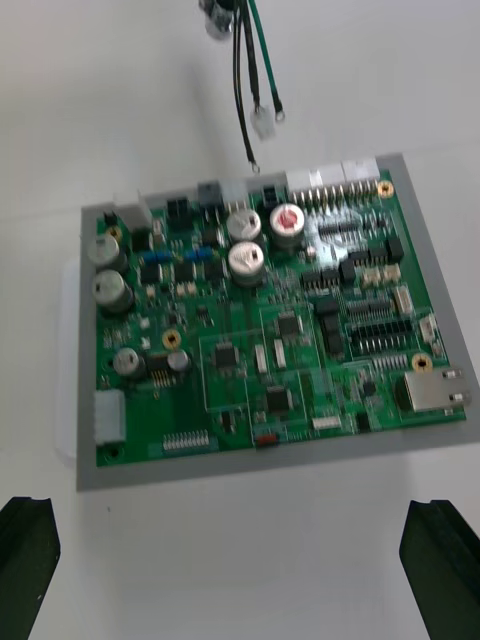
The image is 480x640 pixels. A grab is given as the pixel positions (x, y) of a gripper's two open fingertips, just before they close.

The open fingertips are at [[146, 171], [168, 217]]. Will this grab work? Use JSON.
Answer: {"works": false, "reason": "slips"}

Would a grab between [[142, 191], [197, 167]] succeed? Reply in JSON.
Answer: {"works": false, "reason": "misses"}

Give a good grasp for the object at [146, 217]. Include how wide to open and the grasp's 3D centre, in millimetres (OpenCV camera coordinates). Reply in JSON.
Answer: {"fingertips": [[109, 218], [165, 214]], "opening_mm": 33, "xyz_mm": [-55, -59, 221]}

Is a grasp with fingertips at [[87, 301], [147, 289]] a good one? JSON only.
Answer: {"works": true}

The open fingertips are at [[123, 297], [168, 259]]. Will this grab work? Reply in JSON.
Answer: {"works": false, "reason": "finger_hits_object"}

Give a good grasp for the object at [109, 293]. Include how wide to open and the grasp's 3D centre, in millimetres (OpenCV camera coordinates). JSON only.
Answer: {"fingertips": [[84, 316], [147, 273]], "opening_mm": 40, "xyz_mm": [-63, -14, 209]}

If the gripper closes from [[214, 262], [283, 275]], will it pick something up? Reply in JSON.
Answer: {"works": true}

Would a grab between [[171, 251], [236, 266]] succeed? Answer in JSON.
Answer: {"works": false, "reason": "finger_hits_object"}

